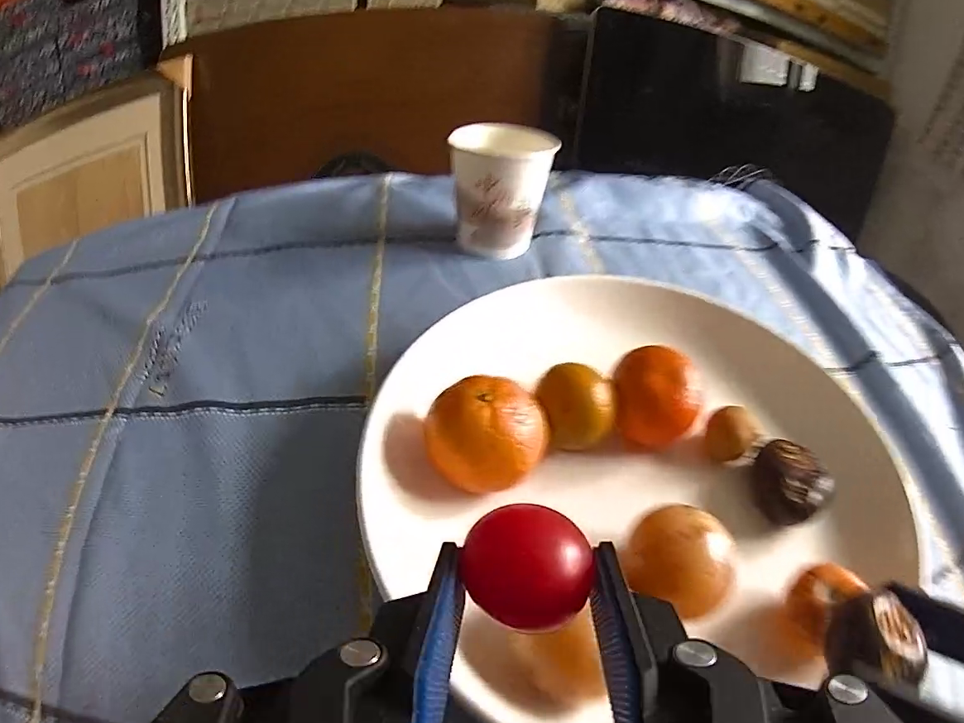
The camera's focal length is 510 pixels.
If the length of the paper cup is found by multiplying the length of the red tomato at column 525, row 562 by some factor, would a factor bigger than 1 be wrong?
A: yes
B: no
B
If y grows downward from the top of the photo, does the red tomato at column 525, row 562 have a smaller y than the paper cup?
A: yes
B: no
B
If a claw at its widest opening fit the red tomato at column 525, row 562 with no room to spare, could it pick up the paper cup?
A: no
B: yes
A
